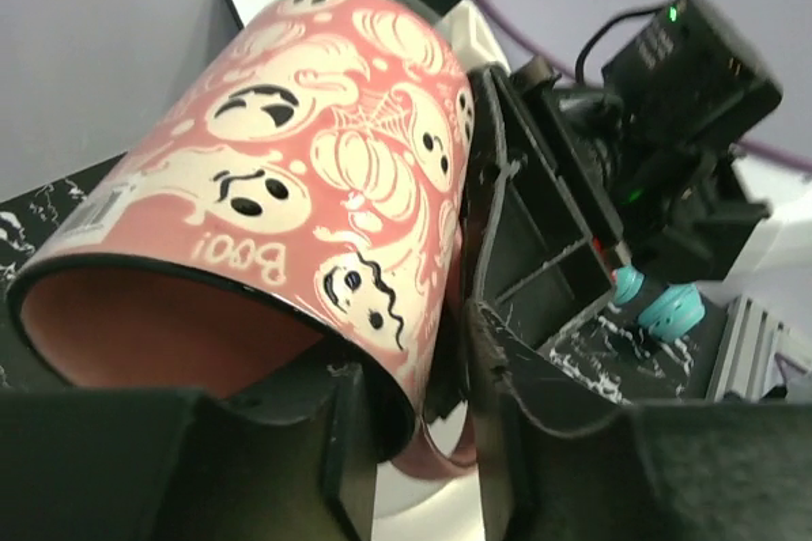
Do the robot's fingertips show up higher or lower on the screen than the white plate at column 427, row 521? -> Higher
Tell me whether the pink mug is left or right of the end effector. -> Left
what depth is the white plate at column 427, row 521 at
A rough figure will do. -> Approximately 35cm
